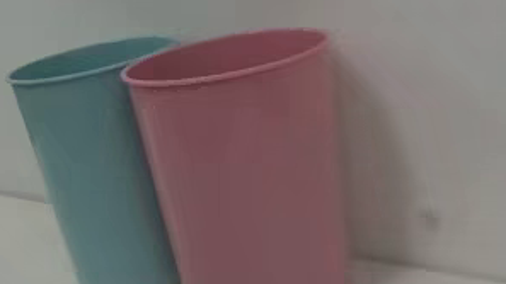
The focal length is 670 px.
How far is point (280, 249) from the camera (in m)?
0.516
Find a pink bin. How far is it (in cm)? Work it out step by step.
Pixel: (244, 167)
Edges: (162, 207), (337, 169)
Apparent span = √((337 − 162)² + (207 − 169)²) = 179 px
True span ≈ 14.0 cm
Depth = focal length × true span ÷ apparent span = 670 × 14.0 ÷ 179 = 52.4 cm
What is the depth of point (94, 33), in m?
0.722
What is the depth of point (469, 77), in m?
0.506
